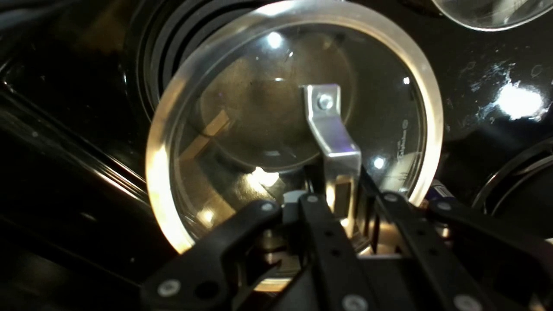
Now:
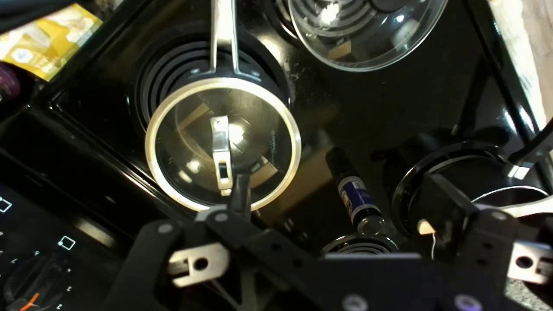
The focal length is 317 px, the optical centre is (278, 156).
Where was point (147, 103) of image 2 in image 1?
[157, 79]
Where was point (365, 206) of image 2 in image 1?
hidden
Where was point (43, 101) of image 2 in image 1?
out of view
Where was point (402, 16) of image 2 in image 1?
out of view
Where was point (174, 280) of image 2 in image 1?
on the gripper
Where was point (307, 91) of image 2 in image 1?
hidden
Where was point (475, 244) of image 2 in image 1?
on the gripper
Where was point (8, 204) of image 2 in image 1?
out of view
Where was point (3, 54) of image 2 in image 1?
out of view
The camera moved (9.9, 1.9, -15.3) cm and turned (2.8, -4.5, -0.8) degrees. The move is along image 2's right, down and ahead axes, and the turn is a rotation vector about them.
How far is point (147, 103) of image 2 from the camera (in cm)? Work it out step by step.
In image 1: (157, 79)
Lens distortion: small
With the camera's turn undone = (157, 79) rotated by (-2.8, 4.5, 0.8) degrees = (187, 96)
Disparity in x = 187 − 147 = 40 px
Pixels from centre = 187 − 278 = -91 px
Depth = (focal length × move right − pixels from centre × move ahead) / disparity = (317 × 9.9 − (-91) × (-15.3)) / 40 = (3138.3 − 1392.3) / 40 = 1746 / 40 = 43.6 cm
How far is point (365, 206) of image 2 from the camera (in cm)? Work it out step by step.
In image 1: hidden, so can't triangulate
Estimated depth ≈ 48.0 cm
